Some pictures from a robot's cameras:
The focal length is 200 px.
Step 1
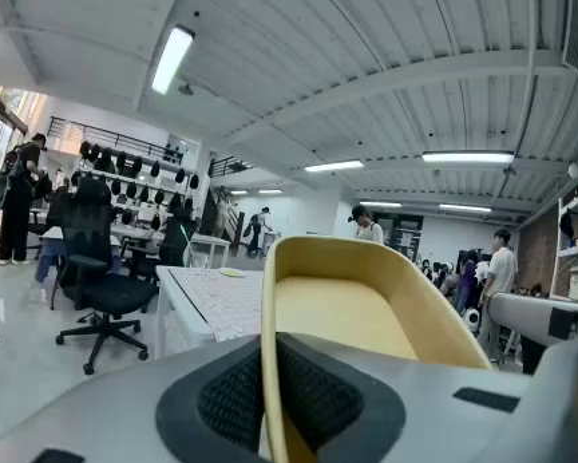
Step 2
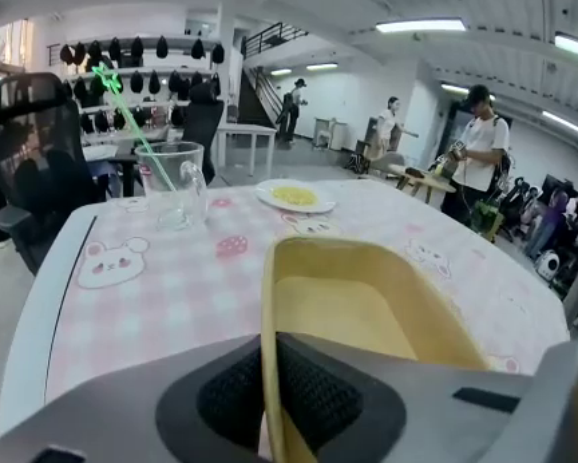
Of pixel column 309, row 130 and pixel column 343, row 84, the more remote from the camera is pixel column 309, row 130.
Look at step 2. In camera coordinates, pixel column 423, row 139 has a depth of four hundred thirty-eight centimetres.
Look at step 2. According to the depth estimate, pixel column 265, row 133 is two hundred thirty-three centimetres from the camera.
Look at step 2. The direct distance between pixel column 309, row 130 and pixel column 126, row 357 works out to six hundred twenty-one centimetres.
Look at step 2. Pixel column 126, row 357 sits ten centimetres from the camera.
